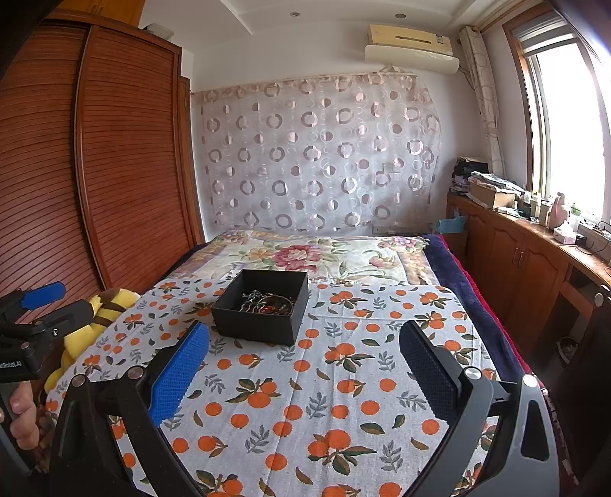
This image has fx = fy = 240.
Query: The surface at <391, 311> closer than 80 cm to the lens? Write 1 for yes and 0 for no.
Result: 1
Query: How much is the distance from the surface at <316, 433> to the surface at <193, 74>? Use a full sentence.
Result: The direct distance between the surface at <316, 433> and the surface at <193, 74> works out to 288.6 cm.
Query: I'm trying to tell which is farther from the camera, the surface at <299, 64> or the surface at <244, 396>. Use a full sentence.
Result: In this photo, of the surface at <299, 64> and the surface at <244, 396>, the more distant one is the surface at <299, 64>.
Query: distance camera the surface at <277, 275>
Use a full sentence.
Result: Looking through the camera, the surface at <277, 275> is about 42.2 cm away.
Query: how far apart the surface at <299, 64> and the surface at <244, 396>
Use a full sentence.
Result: The Euclidean distance from the surface at <299, 64> to the surface at <244, 396> measures 239.9 cm.
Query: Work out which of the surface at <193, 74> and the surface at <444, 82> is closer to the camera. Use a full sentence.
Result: Looking at the surface at <193, 74> and the surface at <444, 82>, the camera sits closer to the surface at <444, 82>.
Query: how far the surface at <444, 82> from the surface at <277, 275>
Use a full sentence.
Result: The vector from the surface at <444, 82> to the surface at <277, 275> has a length of 240.5 cm.
